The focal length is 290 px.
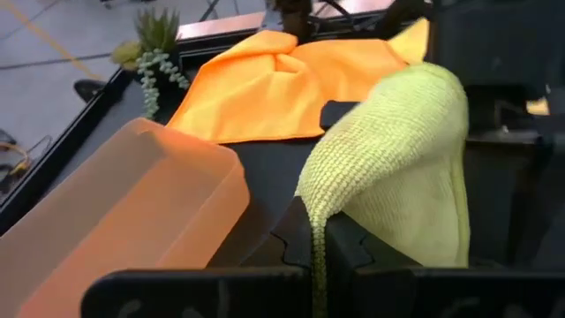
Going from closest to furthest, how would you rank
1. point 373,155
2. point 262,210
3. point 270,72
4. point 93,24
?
point 373,155
point 262,210
point 270,72
point 93,24

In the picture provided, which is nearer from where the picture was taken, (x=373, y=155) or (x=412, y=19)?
(x=373, y=155)

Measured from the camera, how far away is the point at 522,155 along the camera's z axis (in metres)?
0.273

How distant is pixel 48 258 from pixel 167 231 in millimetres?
139

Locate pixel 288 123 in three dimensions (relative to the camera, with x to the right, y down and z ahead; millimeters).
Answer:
(4, -49, 368)

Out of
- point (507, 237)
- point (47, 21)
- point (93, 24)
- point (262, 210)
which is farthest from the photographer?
point (47, 21)

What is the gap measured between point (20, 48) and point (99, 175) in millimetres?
4827

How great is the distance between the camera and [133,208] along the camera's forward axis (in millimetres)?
355

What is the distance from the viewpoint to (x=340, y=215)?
0.087 meters

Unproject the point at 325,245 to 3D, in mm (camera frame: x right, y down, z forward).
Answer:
(11, 24, 81)

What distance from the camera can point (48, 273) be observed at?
32.3cm

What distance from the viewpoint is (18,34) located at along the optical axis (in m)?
4.046

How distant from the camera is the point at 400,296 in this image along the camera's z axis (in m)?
0.040

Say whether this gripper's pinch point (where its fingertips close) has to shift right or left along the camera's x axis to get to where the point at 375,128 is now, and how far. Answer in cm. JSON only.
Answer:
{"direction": "right", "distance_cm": 2.2}

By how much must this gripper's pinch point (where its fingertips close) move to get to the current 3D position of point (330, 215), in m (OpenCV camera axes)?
(0.004, -0.003, -0.023)

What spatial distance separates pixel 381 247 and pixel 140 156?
15.08 inches

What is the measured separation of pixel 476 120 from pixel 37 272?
44.3 centimetres

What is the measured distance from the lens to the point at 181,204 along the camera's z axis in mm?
343

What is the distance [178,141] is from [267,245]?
11.93 inches

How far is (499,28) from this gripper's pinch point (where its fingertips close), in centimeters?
11.8

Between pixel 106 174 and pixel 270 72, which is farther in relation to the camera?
pixel 270 72

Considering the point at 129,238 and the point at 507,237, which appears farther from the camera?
the point at 129,238

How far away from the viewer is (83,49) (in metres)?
3.169

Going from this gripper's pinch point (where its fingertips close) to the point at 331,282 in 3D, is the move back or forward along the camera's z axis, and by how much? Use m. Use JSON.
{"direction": "back", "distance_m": 0.033}

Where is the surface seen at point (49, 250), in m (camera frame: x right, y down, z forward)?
(-0.267, 0.101, 0.321)

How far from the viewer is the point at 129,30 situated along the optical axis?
3212mm

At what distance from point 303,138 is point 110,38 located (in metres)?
3.711
